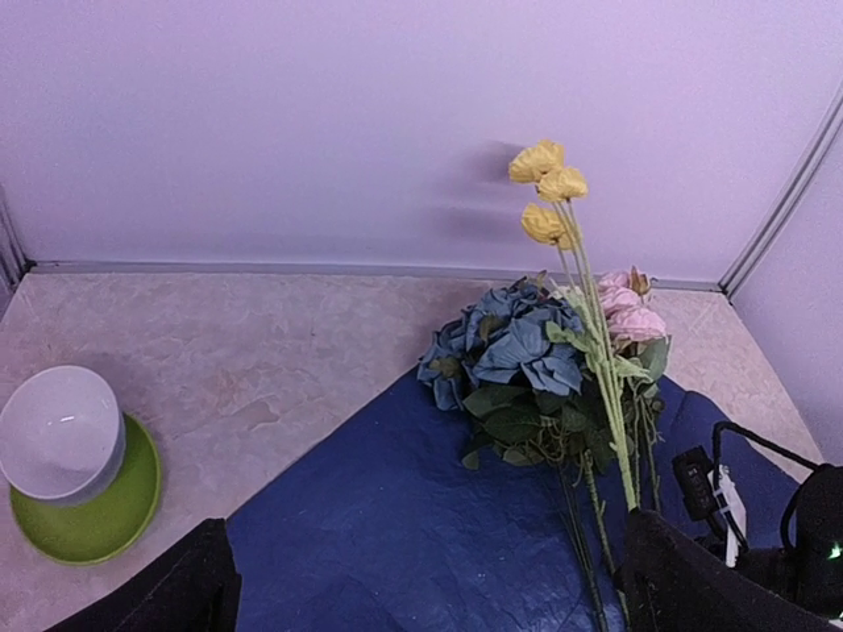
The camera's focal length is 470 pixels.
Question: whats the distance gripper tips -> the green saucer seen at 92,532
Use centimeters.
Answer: Roughly 35 centimeters

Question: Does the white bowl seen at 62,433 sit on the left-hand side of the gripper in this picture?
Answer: Yep

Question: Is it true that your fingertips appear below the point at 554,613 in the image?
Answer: Nope

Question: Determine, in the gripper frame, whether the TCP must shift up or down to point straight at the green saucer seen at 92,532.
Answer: Down

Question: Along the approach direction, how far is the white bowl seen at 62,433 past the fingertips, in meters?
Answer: Roughly 0.17 meters

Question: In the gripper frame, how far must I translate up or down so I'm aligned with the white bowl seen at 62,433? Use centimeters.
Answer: 14 centimeters down

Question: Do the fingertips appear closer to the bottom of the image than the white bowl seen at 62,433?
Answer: Yep

